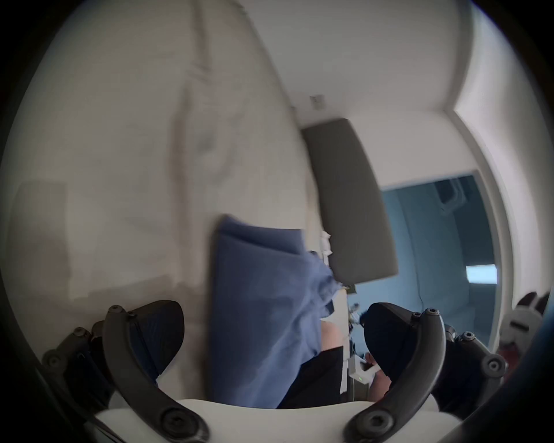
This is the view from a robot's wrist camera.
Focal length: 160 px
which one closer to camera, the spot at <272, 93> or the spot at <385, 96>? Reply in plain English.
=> It looks like the spot at <272, 93> is nearer.
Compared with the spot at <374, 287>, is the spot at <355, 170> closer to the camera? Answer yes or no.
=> yes
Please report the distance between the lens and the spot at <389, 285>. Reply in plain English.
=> Estimated at 341.5cm.
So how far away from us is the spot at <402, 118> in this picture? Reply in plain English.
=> Roughly 112.3cm.
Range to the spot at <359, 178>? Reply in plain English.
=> The camera is 111.5cm from the spot at <359, 178>.
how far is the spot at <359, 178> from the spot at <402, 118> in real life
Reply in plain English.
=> That's roughly 97.3cm.
